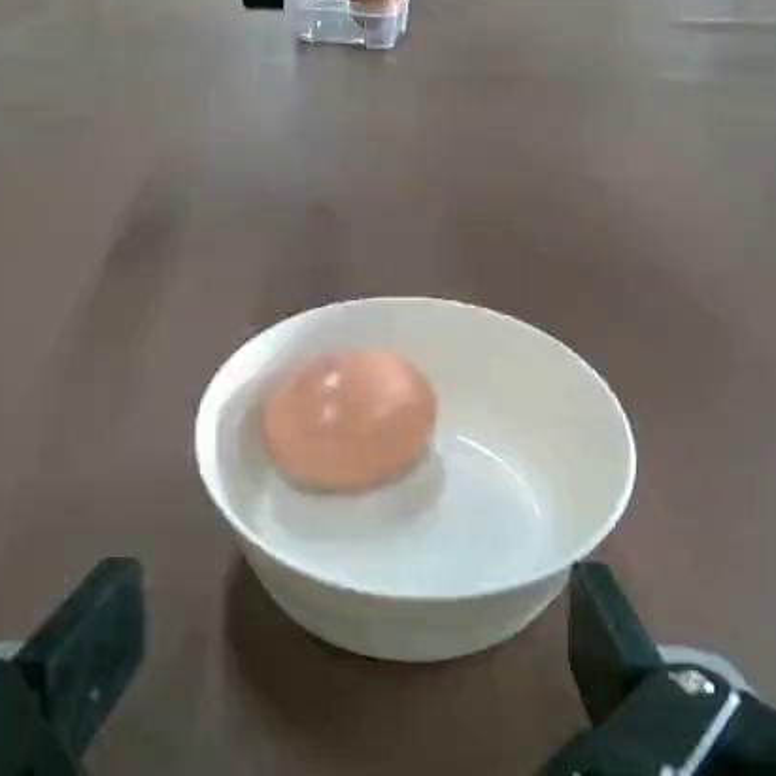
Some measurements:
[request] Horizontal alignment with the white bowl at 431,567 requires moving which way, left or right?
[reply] right
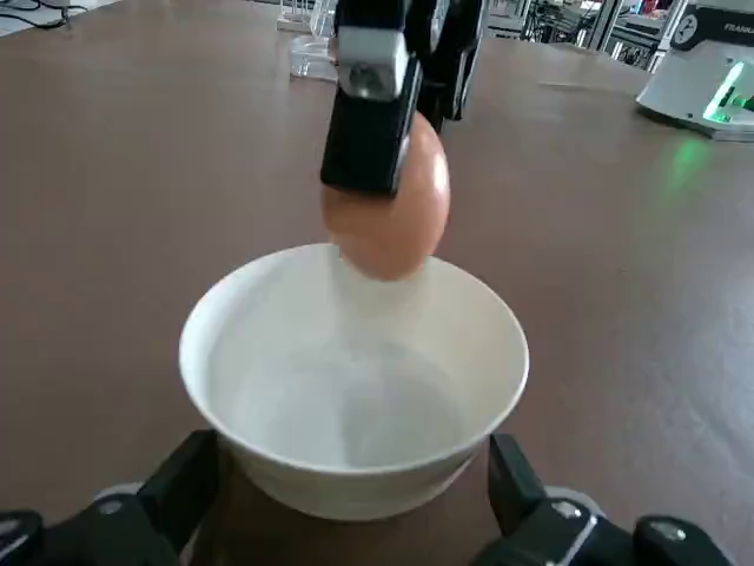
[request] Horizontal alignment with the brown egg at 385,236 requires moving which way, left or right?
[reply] right
